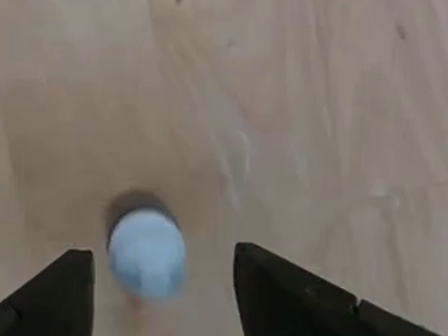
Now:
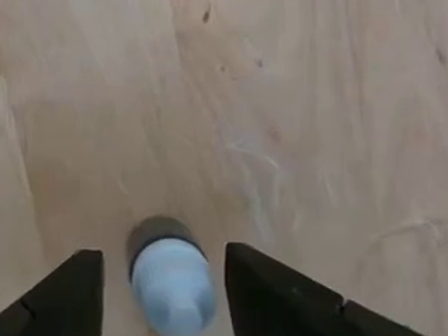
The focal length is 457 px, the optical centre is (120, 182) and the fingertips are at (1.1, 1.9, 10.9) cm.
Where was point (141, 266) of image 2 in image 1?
[117, 237]
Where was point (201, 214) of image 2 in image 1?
[176, 188]
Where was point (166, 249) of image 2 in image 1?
[142, 221]
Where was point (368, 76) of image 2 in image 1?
[334, 53]
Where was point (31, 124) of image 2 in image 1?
[12, 104]
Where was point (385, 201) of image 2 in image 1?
[350, 174]
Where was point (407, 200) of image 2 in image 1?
[370, 172]
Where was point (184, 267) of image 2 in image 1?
[158, 238]
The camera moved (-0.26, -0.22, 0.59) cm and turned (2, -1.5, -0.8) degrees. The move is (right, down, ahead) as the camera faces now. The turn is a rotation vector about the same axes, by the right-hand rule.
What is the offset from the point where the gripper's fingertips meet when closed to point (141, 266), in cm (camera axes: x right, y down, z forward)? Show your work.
Match in image 1: (117, 237)
Lens distortion: small
Without the rotation = (117, 237) rotated by (-2, 1.5, 0.8) degrees = (128, 253)
Disparity in x = 128 - 141 = -13 px
Pixels from centre = 128 - 120 = 8 px
Depth = (focal length × move right - pixels from centre × move ahead) / disparity = (457 × (-0.26) - 8 × 0.59) / (-13) = (-118.82 - 4.72) / (-13) = -123.54 / (-13) = 9.5 cm
Right of the camera = (x - centre x) × depth / focal length = (141 - 120) × 9.5 / 457 = 0.4 cm
Down from the camera = (y - centre y) × depth / focal length = (266 - 182) × 9.5 / 457 = 1.7 cm
From the fingertips = (right, down, depth) - fingertips = (0.4, 1.7, 9.5) - (1.1, 1.9, 10.9) = (-0.7, -0.2, -1.4) cm
Between the fingers? yes
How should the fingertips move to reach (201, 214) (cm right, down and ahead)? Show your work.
Match in image 1: (176, 188)
Lens distortion: small
Without the rotation = (176, 188) rotated by (-2, 1.5, 0.8) degrees = (188, 205)
Disparity in x = 188 - 201 = -13 px
Pixels from centre = 188 - 120 = 68 px
Depth = (focal length × move right - pixels from centre × move ahead) / disparity = (457 × (-0.26) - 68 × 0.59) / (-13) = (-118.82 - 40.12) / (-13) = -158.94 / (-13) = 12.2 cm
Right of the camera = (x - centre x) × depth / focal length = (201 - 120) × 12.2 / 457 = 2.2 cm
Down from the camera = (y - centre y) × depth / focal length = (214 - 182) × 12.2 / 457 = 0.9 cm
From the fingertips = (right, down, depth) - fingertips = (2.2, 0.9, 12.2) - (1.1, 1.9, 10.9) = (1.1, -1.0, 1.3) cm
Between the fingers? no
